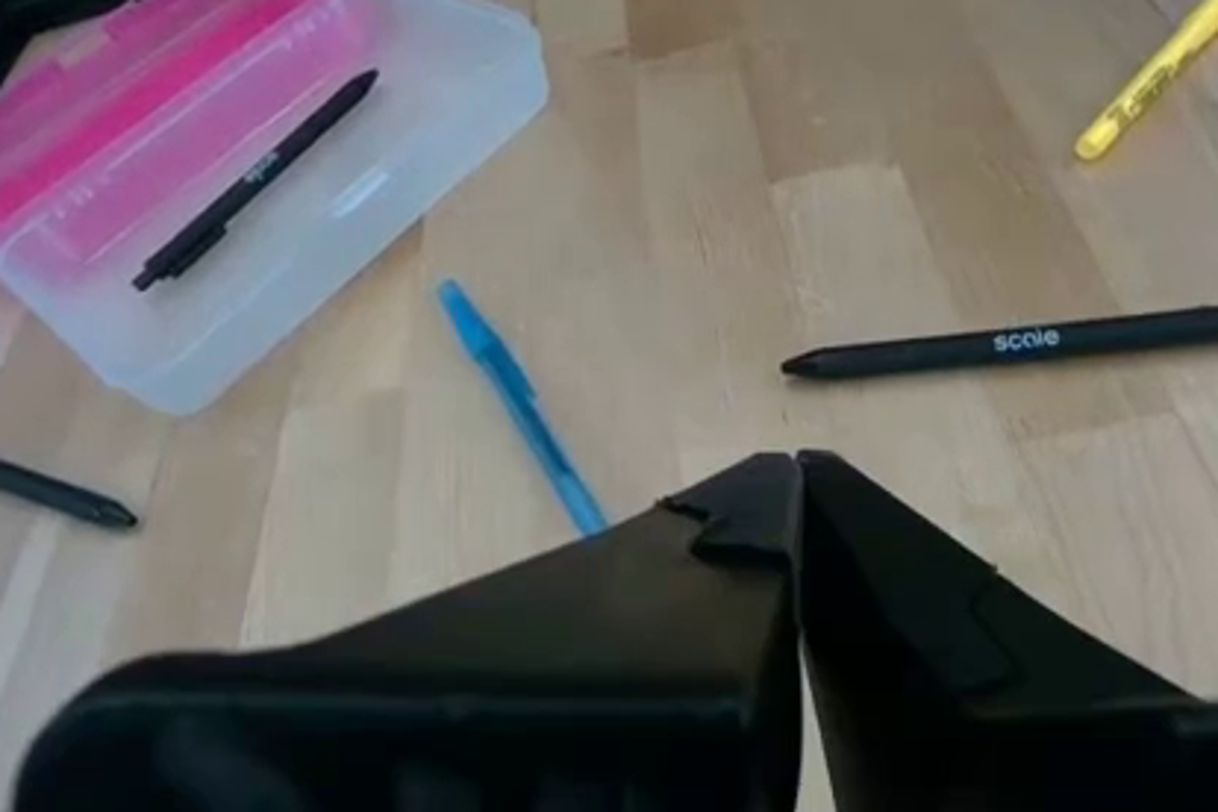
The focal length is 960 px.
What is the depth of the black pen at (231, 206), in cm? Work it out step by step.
Real size ≈ 13.8 cm
Edges: (138, 289), (374, 81)
Apparent size = √((374 - 138)² + (289 - 81)²) = 315 px
Depth = focal length · real size / apparent size = 960 · 13.8 / 315 = 42.1 cm
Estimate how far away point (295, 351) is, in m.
0.360
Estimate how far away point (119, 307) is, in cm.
39.0
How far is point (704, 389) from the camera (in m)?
0.308
